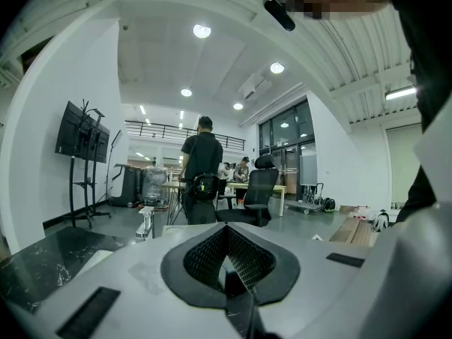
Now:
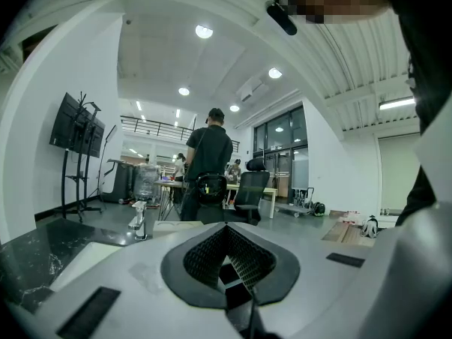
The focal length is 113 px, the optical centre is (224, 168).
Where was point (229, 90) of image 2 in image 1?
[232, 88]
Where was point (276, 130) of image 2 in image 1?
[281, 125]
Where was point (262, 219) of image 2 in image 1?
[272, 217]
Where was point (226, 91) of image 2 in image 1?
[228, 90]
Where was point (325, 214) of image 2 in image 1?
[335, 209]
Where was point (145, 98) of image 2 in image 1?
[147, 102]
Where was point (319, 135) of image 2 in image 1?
[326, 129]
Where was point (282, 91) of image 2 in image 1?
[285, 86]
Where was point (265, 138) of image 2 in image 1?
[271, 134]
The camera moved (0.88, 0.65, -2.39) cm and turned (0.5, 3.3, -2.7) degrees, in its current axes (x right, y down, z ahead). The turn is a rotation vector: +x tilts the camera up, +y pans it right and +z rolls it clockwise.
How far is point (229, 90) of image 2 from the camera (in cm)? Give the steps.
Same point in image 1: (232, 88)
Lens distortion: too large to triangulate
Estimated depth ≈ 501.6 cm
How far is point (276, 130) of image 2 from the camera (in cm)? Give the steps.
Same point in image 1: (281, 125)
Lens distortion: too large to triangulate
Estimated depth ≈ 530.9 cm
